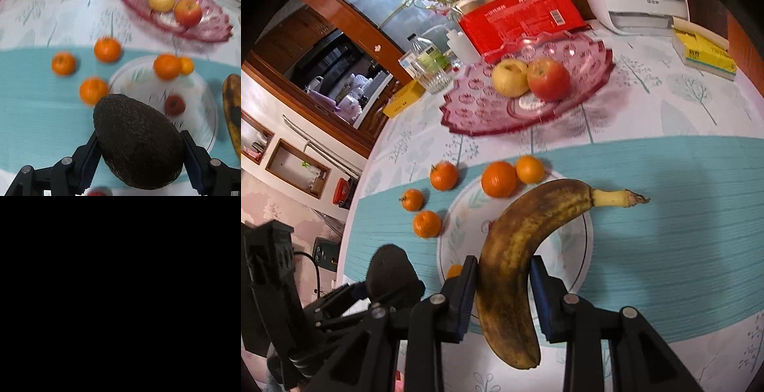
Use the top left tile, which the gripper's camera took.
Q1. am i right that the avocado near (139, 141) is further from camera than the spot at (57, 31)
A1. No

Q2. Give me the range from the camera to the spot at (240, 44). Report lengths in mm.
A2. 320 mm

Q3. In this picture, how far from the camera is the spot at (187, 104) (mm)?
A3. 230 mm

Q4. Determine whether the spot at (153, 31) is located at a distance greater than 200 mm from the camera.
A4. Yes

